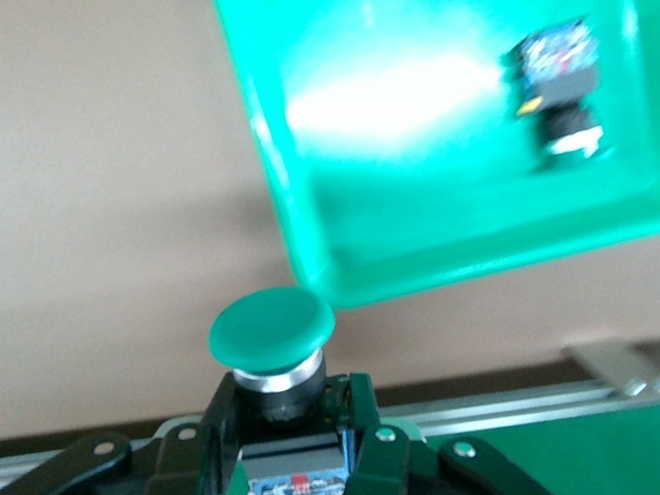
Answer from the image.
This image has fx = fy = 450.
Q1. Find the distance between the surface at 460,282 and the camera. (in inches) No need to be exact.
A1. 12 inches

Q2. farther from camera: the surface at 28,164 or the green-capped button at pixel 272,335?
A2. The surface at 28,164

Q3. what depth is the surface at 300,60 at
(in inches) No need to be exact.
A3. 11 inches

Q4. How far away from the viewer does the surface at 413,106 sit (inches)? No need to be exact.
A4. 11 inches

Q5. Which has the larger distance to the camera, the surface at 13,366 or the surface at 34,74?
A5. The surface at 13,366

